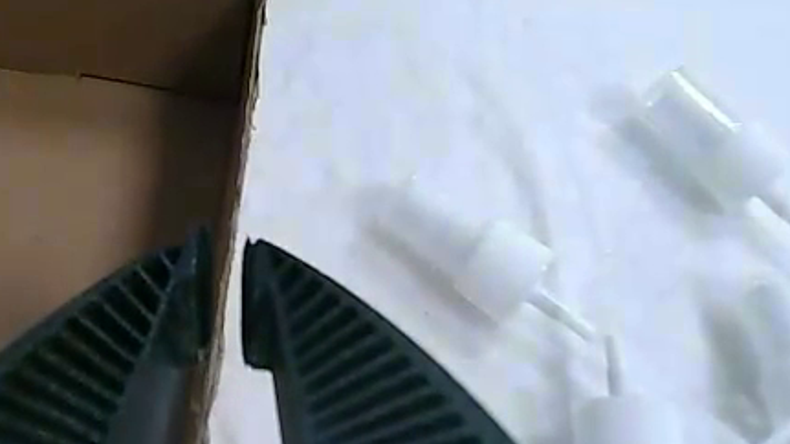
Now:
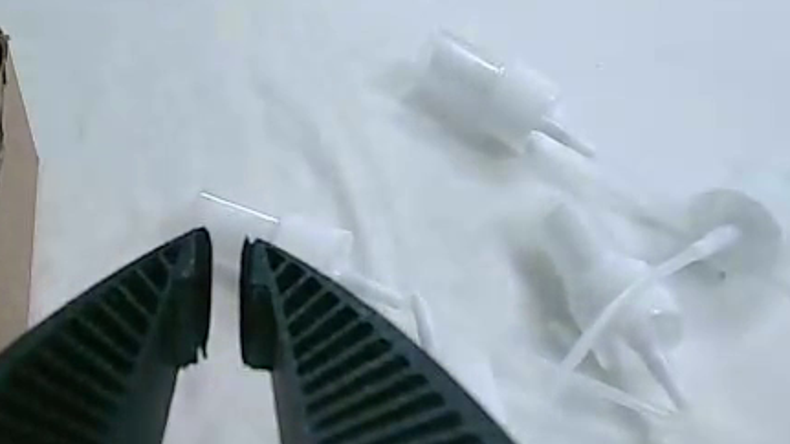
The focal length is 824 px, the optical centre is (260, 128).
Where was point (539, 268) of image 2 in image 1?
[733, 338]
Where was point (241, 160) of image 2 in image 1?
[442, 149]
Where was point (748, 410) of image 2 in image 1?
out of view
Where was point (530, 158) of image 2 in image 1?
[739, 221]
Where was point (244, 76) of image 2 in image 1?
[456, 64]
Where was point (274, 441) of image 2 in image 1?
hidden
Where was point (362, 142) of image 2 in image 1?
[567, 161]
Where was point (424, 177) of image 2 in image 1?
[626, 213]
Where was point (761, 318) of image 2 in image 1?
out of view
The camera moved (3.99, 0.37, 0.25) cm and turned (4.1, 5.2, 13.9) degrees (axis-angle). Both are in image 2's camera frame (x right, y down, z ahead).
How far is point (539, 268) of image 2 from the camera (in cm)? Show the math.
Same point in image 1: (733, 338)
Lens distortion: small
Without the rotation = (733, 338) rotated by (-4.1, -5.2, -13.9) degrees = (687, 281)
Shift in x = 687 − 539 = 148 px
Pixels from centre = 687 − 260 = 427 px
Depth = (focal length × move right − pixels from centre × move ahead) / shift = (824 × 3.99 − 427 × 0.25) / 148 = (3287.76 − 106.75) / 148 = 3181.01 / 148 = 21.5 cm
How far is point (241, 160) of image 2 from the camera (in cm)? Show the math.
Same point in image 1: (442, 149)
Lens distortion: small
Without the rotation = (442, 149) rotated by (-4.1, -5.2, -13.9) degrees = (373, 172)
Shift in x = 373 − 241 = 132 px
Pixels from centre = 373 − 260 = 113 px
Depth = (focal length × move right − pixels from centre × move ahead) / shift = (824 × 3.99 − 113 × 0.25) / 132 = (3287.76 − 28.25) / 132 = 3259.51 / 132 = 24.7 cm
